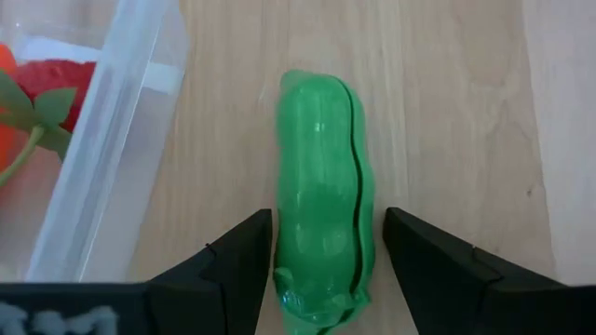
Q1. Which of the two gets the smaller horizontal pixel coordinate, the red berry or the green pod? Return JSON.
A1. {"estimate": "the red berry"}

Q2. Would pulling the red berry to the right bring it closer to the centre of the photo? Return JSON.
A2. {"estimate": "yes"}

